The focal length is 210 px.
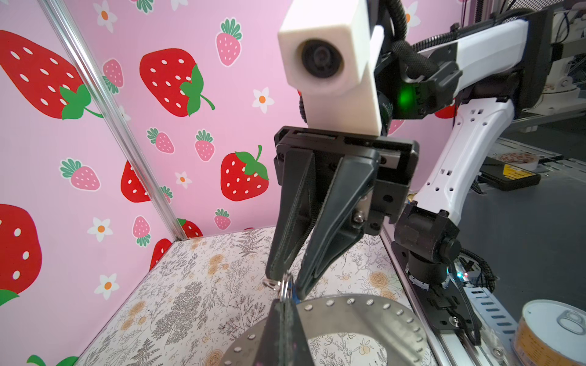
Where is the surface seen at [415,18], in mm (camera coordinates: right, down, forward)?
(315, -391, 491)

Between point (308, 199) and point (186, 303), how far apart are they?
518 millimetres

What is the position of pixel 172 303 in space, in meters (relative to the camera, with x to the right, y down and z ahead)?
(-0.286, 0.266, 0.526)

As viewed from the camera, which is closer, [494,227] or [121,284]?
[494,227]

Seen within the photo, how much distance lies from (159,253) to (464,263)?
2.907 ft

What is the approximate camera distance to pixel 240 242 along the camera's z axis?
0.673 meters

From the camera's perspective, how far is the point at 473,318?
11.94 inches

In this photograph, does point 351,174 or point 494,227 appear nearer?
point 351,174

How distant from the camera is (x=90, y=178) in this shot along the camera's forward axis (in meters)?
0.571

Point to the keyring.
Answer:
[286, 286]

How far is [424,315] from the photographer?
0.353 meters

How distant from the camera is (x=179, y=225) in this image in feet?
2.697

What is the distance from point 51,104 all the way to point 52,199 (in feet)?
0.738

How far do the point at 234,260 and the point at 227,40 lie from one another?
0.559m

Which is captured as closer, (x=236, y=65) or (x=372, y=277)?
(x=372, y=277)

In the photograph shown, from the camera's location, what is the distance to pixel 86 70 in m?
0.584

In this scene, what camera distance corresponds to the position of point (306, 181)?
5.31 inches

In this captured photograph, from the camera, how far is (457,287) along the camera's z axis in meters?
0.370
